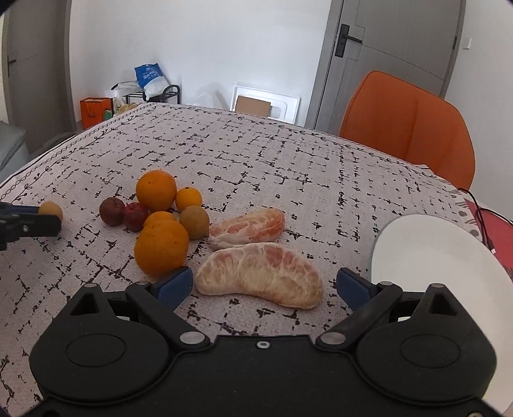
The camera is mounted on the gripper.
> A puck slides from the white plate located at (419, 251) horizontally toward the right border of the image. Will it go over the image's central vertical line?
no
> Moving the center of a region of interest from the peeled pomelo segment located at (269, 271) over to the smaller orange located at (188, 197), is the horizontal move to the left or right?
left
> A scanner reads this picture one horizontal line at a time, beginning with the top line. Which of the smaller orange located at (188, 197) or the peeled pomelo segment does it reach first?
the smaller orange
> Would taping a card over the left half of the image leave the white plate located at (419, 251) mostly uncovered?
yes
> Suppose the camera were aimed squarely at the smaller orange located at (188, 197). Which way, right or left, should it pan to center the peeled pomelo segment?
right
> If a gradient fades the image to black at its top edge, which of the smaller orange located at (188, 197) or the peeled pomelo segment would be dimmed more?
the smaller orange
